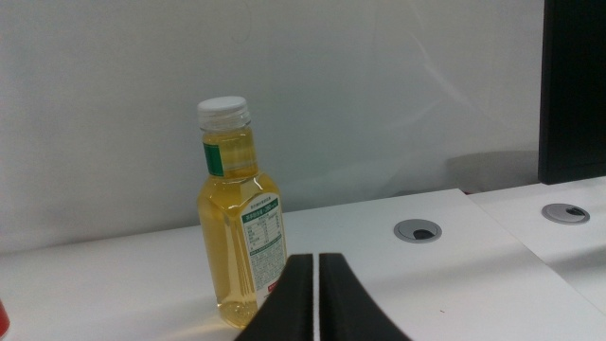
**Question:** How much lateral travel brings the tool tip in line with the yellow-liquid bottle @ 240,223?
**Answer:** 5.6cm left

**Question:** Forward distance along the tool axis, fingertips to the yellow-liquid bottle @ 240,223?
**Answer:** 20.3cm

